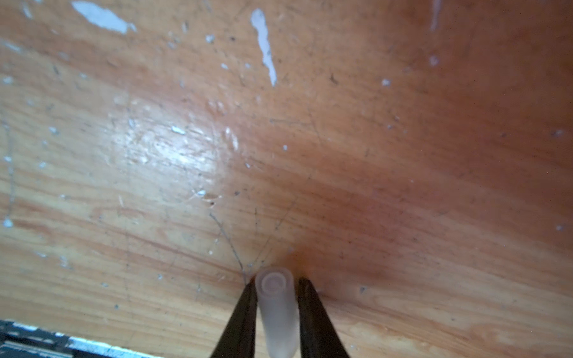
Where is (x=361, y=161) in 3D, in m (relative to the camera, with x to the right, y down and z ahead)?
(0.026, -0.006, 0.077)

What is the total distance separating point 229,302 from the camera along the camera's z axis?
0.100 m

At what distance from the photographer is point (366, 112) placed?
7.0 cm

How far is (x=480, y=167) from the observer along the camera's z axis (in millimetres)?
79

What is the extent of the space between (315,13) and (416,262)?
97 millimetres

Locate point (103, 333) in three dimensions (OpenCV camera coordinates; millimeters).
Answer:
(-91, 72, 106)

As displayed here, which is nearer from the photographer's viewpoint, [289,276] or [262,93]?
[262,93]

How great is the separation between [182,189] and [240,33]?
0.053m

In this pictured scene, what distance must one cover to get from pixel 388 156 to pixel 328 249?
0.136 feet

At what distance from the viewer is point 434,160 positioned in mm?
77

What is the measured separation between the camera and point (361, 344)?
0.113 metres

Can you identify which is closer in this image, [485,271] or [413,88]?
[413,88]

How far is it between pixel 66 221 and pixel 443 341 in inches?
7.04

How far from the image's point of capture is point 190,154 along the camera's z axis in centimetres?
7.3

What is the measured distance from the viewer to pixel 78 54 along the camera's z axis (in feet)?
0.199

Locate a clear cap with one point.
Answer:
[275,319]

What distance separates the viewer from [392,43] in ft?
0.208
